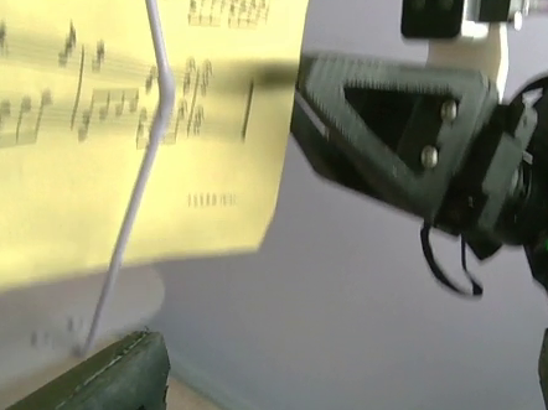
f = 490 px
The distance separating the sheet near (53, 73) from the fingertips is 11.2 centimeters.
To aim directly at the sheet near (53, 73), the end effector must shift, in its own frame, up.
